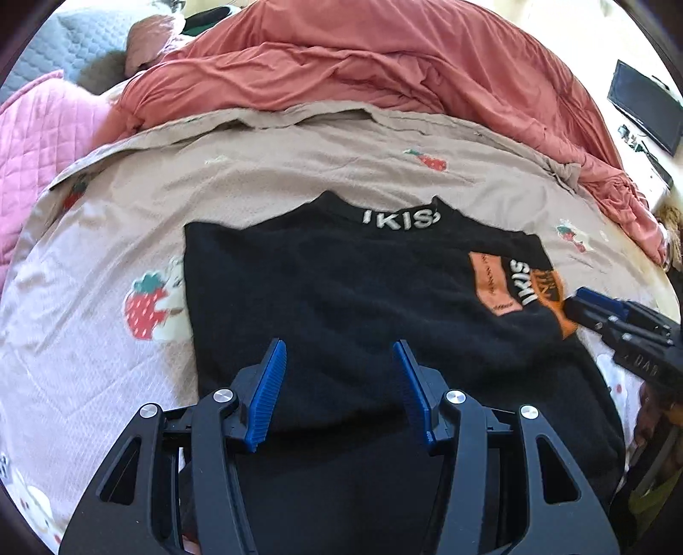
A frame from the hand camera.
What depth would a depth sensor at the camera report for the surface at column 354, row 126? Reply in plain English. -> The image puts the surface at column 354, row 126 at a depth of 0.407m.
hey which is further back, the surface at column 407, row 219 or the surface at column 148, row 375
Reply in plain English. -> Comparing the surface at column 407, row 219 with the surface at column 148, row 375, the object at greater depth is the surface at column 407, row 219.
The surface at column 148, row 375 and the surface at column 184, row 370: distance? Reply in plain English. -> In the real scene, the surface at column 148, row 375 and the surface at column 184, row 370 are separated by 0.032m, point to point.
Give the 3D distance separating the surface at column 468, row 166 and the surface at column 354, row 126. Reply in plain English. -> The 3D distance between the surface at column 468, row 166 and the surface at column 354, row 126 comes to 0.209m.
I'd like the distance from the camera to the surface at column 184, row 370. Reply in plain English. -> From the look of it, the surface at column 184, row 370 is 0.155m from the camera.
In this picture, how far from the camera is the surface at column 240, row 414? Reply in plain English. -> The scene depth at the surface at column 240, row 414 is 0.070m.
What's the distance from my viewpoint to the surface at column 468, row 166? Reply in plain English. -> From where the picture was taken, the surface at column 468, row 166 is about 0.380m away.
